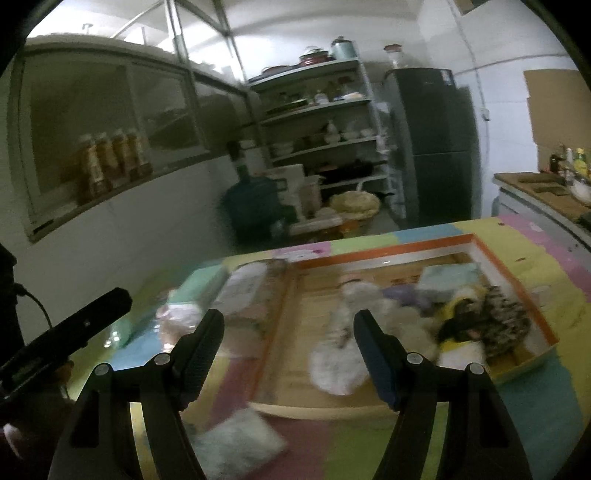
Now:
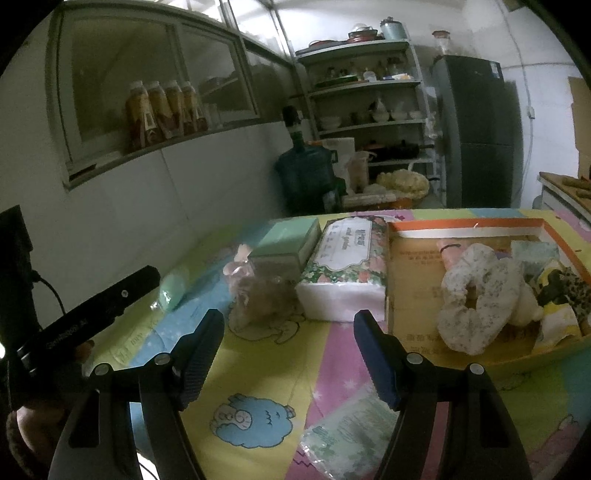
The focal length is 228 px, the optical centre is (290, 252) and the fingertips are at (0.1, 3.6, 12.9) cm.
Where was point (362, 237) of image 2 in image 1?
[252, 284]
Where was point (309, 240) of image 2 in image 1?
[211, 288]
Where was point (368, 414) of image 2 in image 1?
[233, 435]
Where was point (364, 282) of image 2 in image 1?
[239, 328]
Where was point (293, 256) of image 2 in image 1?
[196, 303]
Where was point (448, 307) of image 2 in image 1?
[320, 349]
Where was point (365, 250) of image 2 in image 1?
[250, 297]
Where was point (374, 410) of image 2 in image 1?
[239, 433]
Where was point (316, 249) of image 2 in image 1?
[217, 295]
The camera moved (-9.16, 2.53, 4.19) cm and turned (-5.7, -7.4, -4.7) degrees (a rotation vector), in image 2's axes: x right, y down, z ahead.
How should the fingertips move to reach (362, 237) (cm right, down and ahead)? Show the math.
Match in image 1: (252, 284)
Lens distortion: small
Without the rotation = (252, 284) rotated by (5.7, 7.4, 4.7) degrees = (280, 259)
Shift in x = 280 − 362 = -82 px
Pixels from centre = 280 − 290 = -10 px
Depth = (focal length × move right − pixels from centre × move ahead) ÷ shift = (228 × (-9.16) − (-10) × 4.19) ÷ (-82) = (-2088.48 − (-41.9)) ÷ (-82) = -2046.58 ÷ (-82) = 25.0 cm
Right of the camera ≈ 8.2 cm
Down from the camera ≈ -1.6 cm
From the fingertips = (right, down, depth) − fingertips = (8.2, -1.6, 25.0) − (0.1, 3.6, 12.9) = (8.1, -5.2, 12.1) cm
Between the fingers? no
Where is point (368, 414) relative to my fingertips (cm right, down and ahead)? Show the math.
Match in image 1: (233, 435)
Lens distortion: too large to triangulate
Estimated depth ≈ 11.6 cm
Right of the camera ≈ 5.1 cm
Down from the camera ≈ 10.7 cm
From the fingertips = (right, down, depth) − fingertips = (5.1, 10.7, 11.6) − (0.1, 3.6, 12.9) = (5.0, 7.1, -1.3) cm
Between the fingers? no
